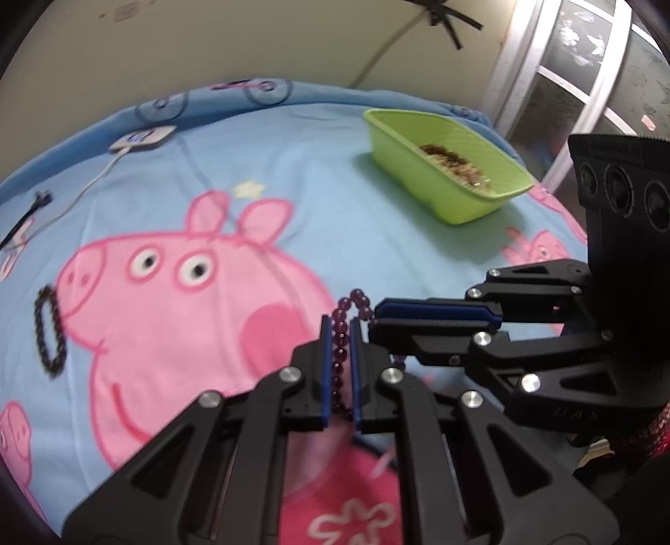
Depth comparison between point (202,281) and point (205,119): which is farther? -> point (205,119)
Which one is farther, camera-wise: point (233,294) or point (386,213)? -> point (386,213)
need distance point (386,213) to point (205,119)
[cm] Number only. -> 28.5
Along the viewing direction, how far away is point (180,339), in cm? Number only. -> 12.5
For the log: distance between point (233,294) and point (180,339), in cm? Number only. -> 4.4
